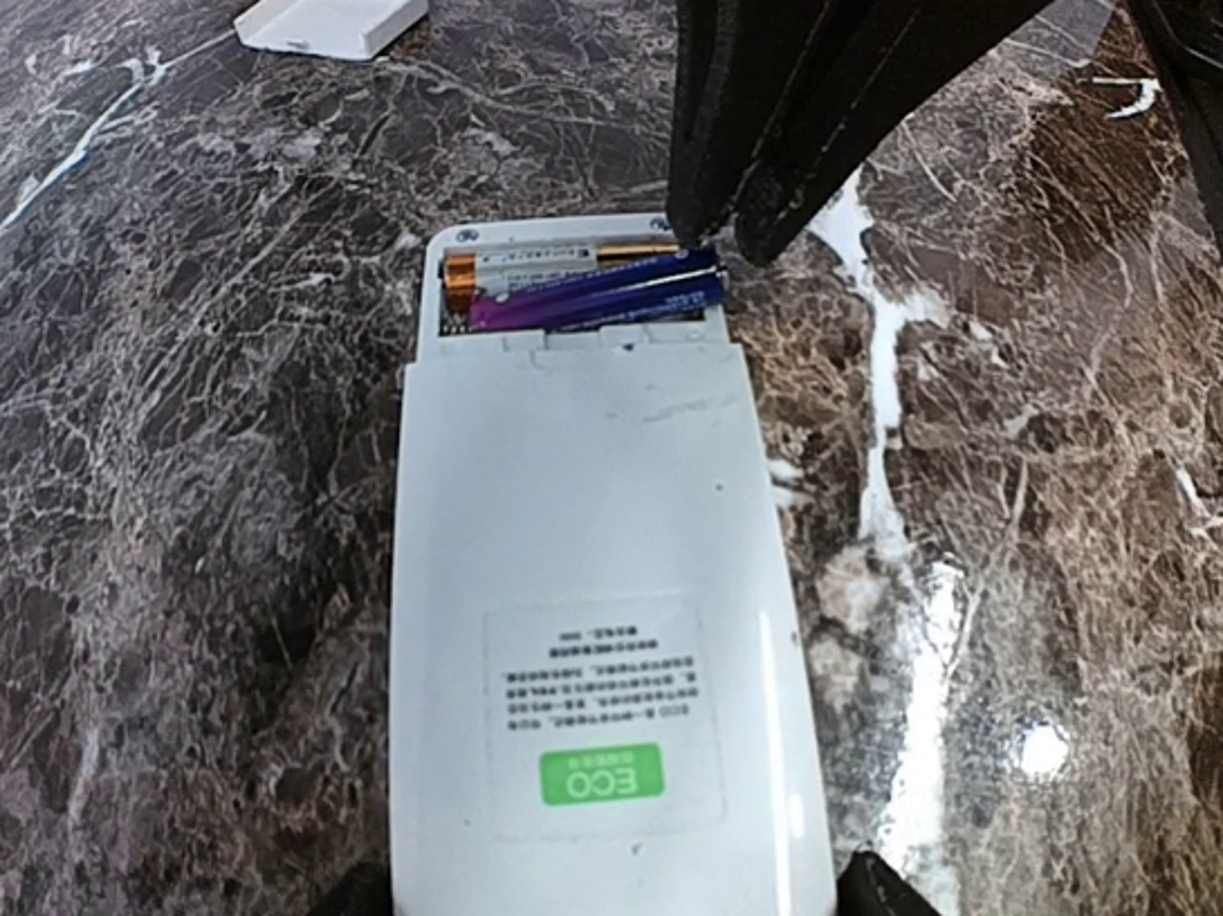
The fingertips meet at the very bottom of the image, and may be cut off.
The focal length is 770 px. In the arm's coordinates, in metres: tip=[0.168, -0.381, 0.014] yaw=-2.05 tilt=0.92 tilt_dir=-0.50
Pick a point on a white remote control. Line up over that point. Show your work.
White remote control: at (600, 670)
Where the gripper would land: (619, 901)
Error right in the image ≈ -0.003 m
Error up in the image ≈ 0.029 m
Image right, in the arm's axes = (cos(yaw), sin(yaw)) = (cos(-2.05), sin(-2.05)) = (-0.461, -0.887)
Image up, in the arm's axes = (-sin(yaw), cos(yaw)) = (0.887, -0.461)
Move = error right * image right + error up * image up = -0.003 * (-0.461, -0.887) + 0.029 * (0.887, -0.461) = (0.027, -0.011) m
Goal = tip + move = (0.168, -0.381) + (0.027, -0.011) = (0.195, -0.392) m
Length of the move = sqrt(0.027^2 + (-0.011)^2) = 0.029 m
Lined up already (within 0.02 m)? 0.029 >= 0.02, so no
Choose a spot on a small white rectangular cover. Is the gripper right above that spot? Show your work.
Small white rectangular cover: at (333, 10)
Where the gripper would land: (619, 901)
Error right in the image ≈ -0.082 m
Error up in the image ≈ 0.225 m
Image right, in the arm's axes = (cos(yaw), sin(yaw)) = (cos(-2.05), sin(-2.05)) = (-0.461, -0.887)
Image up, in the arm's axes = (-sin(yaw), cos(yaw)) = (0.887, -0.461)
Move = error right * image right + error up * image up = -0.082 * (-0.461, -0.887) + 0.225 * (0.887, -0.461) = (0.237, -0.031) m
Goal = tip + move = (0.168, -0.381) + (0.237, -0.031) = (0.405, -0.412) m
Length of the move = sqrt(0.237^2 + (-0.031)^2) = 0.239 m
Lined up (within 0.02 m)? 0.239 >= 0.02, so no
